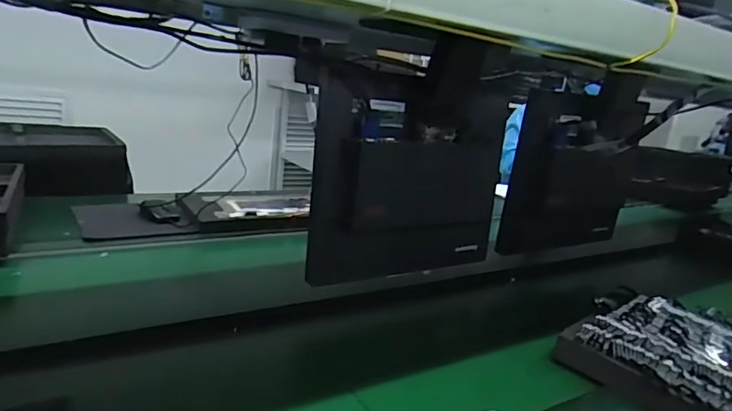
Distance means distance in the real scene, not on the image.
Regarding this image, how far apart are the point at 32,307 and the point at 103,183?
18.94 inches

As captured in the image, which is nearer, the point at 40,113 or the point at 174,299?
the point at 174,299

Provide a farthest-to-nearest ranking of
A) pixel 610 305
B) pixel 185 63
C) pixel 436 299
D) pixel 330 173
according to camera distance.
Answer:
pixel 185 63, pixel 436 299, pixel 610 305, pixel 330 173

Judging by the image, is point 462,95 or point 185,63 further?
point 185,63

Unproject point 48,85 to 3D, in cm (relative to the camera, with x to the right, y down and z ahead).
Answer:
(-150.7, -56.8, 239.1)

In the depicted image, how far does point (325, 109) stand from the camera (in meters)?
0.687

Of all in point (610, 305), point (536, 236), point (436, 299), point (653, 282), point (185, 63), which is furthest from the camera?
point (185, 63)

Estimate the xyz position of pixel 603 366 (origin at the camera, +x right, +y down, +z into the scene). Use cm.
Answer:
(30.3, 20.7, 64.5)

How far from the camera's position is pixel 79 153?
120.9 centimetres

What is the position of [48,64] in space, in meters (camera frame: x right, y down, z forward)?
(-1.486, -0.659, 2.358)

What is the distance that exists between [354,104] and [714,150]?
2282mm

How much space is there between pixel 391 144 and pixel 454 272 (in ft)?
0.931

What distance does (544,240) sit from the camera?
101.4 centimetres

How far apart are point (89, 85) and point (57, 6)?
6.434 ft

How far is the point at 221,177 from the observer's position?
3.403ft

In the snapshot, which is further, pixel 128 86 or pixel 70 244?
pixel 128 86

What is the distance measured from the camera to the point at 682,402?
1.906 ft

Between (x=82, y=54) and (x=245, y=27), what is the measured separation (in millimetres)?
1922

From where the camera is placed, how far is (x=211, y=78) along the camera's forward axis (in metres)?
2.414

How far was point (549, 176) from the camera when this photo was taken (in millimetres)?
913

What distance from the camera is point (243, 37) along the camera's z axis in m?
0.880

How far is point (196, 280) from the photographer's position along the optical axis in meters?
0.969

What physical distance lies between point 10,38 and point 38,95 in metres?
0.263
